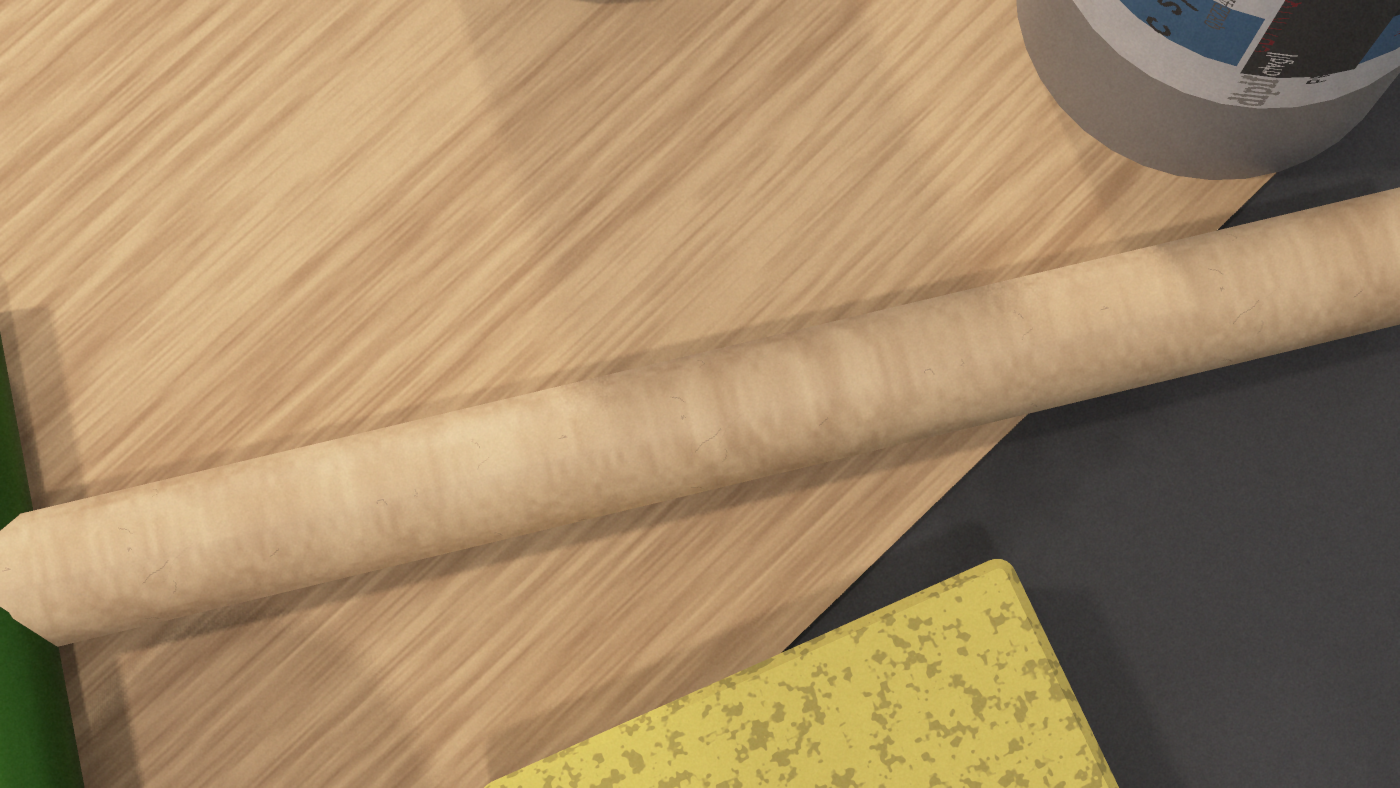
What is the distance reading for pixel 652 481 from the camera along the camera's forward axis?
428 millimetres

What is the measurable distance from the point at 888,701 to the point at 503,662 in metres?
0.076

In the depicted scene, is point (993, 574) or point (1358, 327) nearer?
point (993, 574)

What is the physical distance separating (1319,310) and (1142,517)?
5.0 centimetres

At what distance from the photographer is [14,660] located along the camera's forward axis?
41.7cm

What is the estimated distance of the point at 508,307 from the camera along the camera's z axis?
0.456m

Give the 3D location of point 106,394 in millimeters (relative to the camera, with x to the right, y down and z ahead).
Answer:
(-111, 0, 452)

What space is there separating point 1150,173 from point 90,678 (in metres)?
0.219

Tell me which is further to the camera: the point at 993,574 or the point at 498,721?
the point at 498,721

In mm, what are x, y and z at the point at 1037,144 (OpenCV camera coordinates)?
(65, -48, 464)

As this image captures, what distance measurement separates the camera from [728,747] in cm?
40.5

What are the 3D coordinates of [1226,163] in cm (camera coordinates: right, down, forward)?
(9.8, -4.3, 45.3)

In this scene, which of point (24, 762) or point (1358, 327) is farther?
point (1358, 327)

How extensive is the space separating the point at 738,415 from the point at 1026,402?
2.06 inches

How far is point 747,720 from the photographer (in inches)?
16.00

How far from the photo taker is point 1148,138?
450mm

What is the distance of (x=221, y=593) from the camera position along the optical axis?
0.425 m

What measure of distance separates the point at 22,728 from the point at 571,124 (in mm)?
151

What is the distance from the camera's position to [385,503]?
1.385 ft

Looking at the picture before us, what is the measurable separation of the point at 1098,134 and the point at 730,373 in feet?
0.297

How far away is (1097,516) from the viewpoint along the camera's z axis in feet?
1.475
